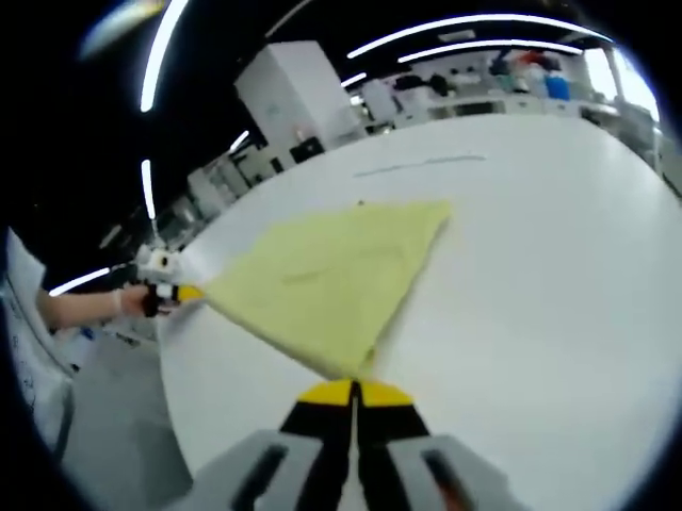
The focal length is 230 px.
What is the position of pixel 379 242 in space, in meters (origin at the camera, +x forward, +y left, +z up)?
(0.222, -0.029, 0.034)

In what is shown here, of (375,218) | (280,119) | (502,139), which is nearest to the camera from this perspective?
(375,218)

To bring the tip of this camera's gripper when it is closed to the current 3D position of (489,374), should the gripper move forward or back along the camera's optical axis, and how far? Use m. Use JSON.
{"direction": "back", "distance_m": 0.030}

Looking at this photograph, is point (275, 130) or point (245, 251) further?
point (275, 130)

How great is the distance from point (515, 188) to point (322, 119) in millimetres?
2946

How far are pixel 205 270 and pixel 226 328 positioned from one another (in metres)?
0.357

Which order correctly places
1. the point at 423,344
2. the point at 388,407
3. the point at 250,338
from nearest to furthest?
1. the point at 388,407
2. the point at 423,344
3. the point at 250,338

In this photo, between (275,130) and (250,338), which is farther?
(275,130)

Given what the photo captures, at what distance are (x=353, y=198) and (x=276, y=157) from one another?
3.318m

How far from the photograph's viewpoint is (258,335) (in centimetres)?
20.8

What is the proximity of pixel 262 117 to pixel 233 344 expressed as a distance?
3515 millimetres

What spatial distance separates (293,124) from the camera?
2.401 metres

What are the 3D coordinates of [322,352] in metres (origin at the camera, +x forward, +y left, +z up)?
(0.152, 0.020, -0.055)

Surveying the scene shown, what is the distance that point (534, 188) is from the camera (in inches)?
7.28

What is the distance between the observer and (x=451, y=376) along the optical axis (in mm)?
109

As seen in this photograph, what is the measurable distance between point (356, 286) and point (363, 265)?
0.026 metres

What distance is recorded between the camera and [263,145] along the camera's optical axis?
288.3 centimetres

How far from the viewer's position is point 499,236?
0.541 feet

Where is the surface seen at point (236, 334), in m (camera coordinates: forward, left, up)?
(0.229, 0.133, -0.068)

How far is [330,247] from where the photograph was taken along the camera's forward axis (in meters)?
0.254

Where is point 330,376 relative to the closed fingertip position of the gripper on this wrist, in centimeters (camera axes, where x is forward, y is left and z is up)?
(0.9, 2.5, -1.0)

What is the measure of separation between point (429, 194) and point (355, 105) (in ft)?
8.458

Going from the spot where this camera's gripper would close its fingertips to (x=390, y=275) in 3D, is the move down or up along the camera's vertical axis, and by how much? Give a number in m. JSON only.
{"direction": "up", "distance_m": 0.056}

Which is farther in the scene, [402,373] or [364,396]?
[402,373]

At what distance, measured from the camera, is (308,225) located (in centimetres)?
36.3

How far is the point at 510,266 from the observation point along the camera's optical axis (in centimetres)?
13.9

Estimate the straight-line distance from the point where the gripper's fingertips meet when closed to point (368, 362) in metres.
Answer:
0.010
